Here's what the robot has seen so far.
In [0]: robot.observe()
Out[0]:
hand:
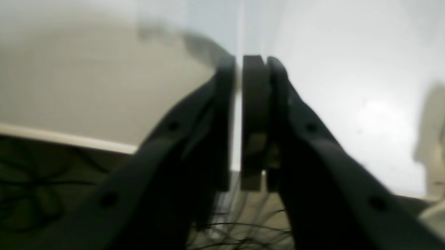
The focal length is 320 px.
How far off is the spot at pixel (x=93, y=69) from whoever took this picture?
11.1 centimeters

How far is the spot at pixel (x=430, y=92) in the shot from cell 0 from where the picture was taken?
15.2 centimeters

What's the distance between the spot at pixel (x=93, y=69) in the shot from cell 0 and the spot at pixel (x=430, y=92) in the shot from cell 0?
15.6 centimeters

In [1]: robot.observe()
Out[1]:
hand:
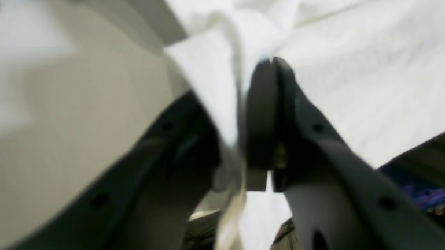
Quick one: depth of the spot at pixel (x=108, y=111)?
10.8 centimeters

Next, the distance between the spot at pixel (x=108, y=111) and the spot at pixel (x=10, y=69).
3.0 centimeters

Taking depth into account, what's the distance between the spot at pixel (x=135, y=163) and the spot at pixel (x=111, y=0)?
5.4 centimeters

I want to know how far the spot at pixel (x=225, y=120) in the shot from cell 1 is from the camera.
9.3 centimeters

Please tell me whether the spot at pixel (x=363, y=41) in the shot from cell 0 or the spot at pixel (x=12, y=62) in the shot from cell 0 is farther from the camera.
the spot at pixel (x=363, y=41) in the shot from cell 0

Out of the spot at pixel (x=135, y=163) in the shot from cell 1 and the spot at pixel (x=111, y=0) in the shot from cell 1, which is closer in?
the spot at pixel (x=135, y=163) in the shot from cell 1

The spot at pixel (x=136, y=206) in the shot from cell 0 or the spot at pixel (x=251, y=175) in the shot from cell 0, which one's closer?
the spot at pixel (x=136, y=206) in the shot from cell 0

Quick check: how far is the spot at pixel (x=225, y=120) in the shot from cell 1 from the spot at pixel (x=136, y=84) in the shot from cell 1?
3.5 centimeters

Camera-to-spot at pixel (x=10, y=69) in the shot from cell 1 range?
9.8 centimeters

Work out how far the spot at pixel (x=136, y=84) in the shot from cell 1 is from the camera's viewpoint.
10.7 centimeters

